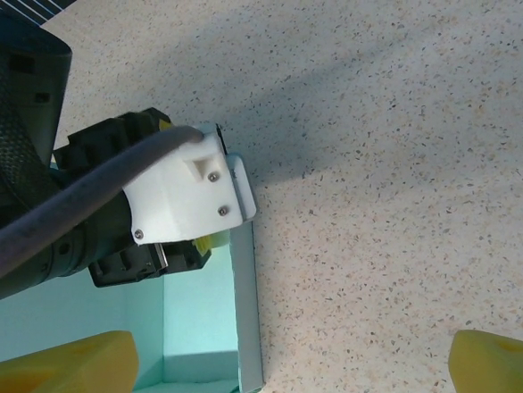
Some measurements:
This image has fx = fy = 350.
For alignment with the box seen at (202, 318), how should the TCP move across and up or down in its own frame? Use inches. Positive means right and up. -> -3.0, -5.4
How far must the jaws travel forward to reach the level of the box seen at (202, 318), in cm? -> 16.3
